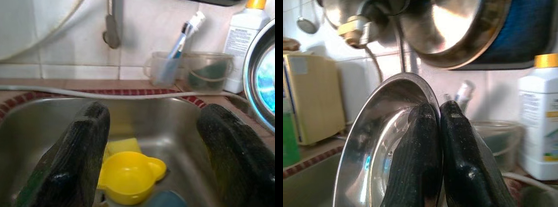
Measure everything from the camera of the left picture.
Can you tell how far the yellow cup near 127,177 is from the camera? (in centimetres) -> It's about 38.9 centimetres away.
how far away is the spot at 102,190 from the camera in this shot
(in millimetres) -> Approximately 367 millimetres.
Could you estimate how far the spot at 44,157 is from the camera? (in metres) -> About 0.067 metres from the camera.
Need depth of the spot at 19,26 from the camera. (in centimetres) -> That's 41.8 centimetres.
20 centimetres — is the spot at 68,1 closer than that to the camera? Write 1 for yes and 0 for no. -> 0
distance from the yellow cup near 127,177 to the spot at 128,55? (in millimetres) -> It's about 287 millimetres.
